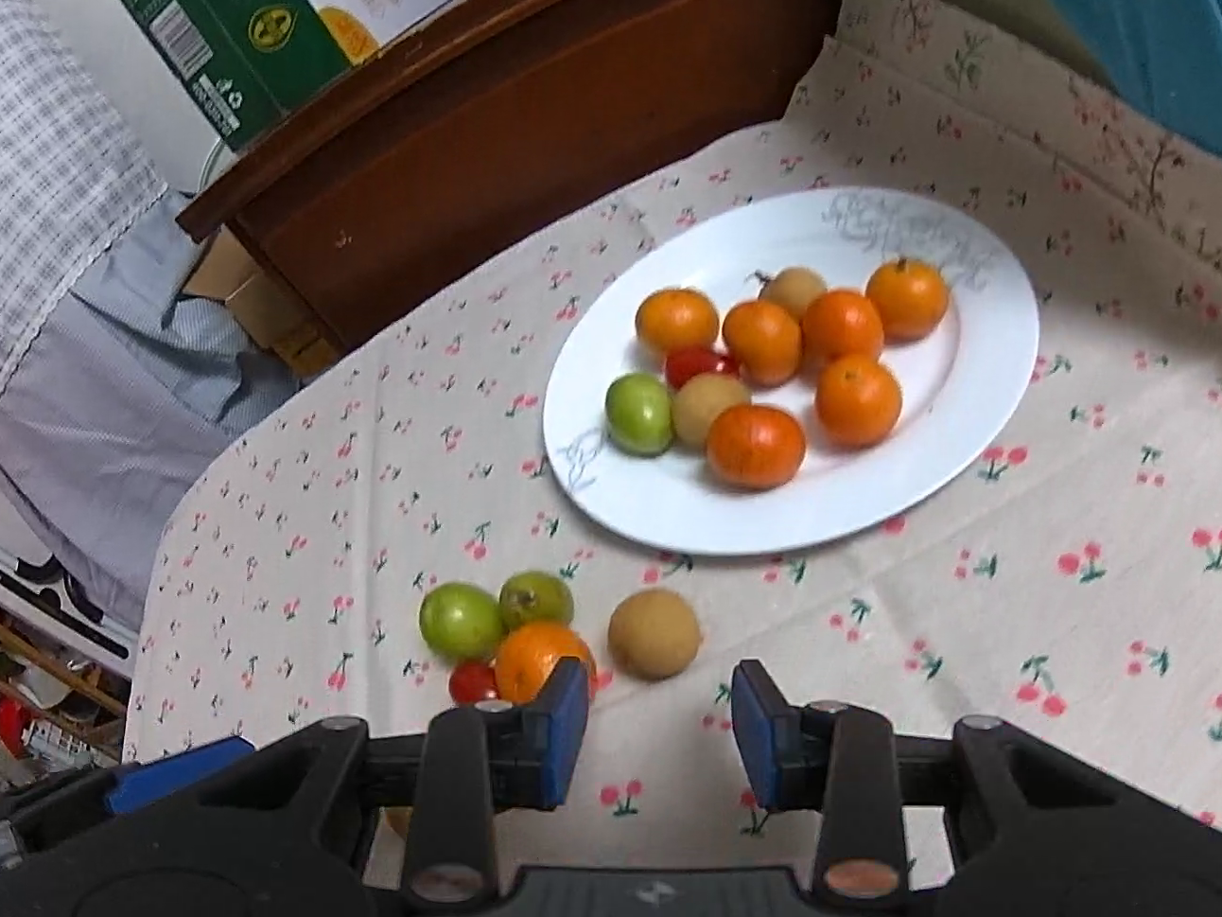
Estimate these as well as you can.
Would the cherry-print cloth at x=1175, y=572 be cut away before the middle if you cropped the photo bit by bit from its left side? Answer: no
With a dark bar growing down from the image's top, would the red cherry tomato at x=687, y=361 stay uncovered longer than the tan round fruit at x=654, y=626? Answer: no
